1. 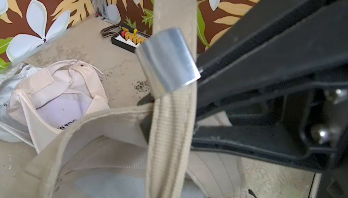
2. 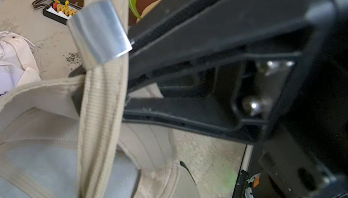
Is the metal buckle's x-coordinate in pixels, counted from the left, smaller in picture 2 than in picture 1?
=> yes
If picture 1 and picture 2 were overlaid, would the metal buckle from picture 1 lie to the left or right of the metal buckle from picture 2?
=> right
